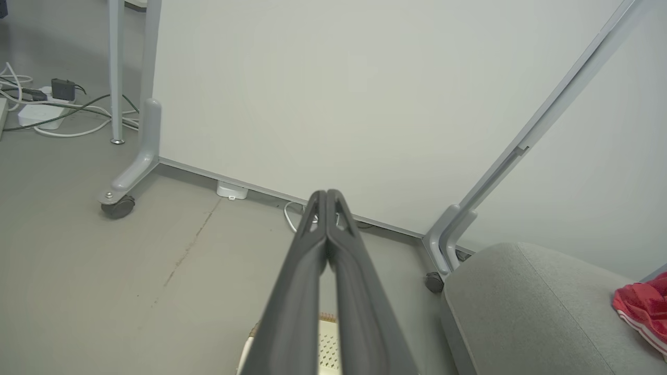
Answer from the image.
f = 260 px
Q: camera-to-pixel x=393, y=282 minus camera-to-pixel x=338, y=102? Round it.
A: 13 cm
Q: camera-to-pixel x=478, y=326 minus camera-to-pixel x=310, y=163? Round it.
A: -21 cm
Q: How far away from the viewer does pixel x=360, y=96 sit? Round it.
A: 66 cm
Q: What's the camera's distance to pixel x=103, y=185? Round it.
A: 67 cm
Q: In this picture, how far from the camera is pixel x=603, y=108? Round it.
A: 69 cm
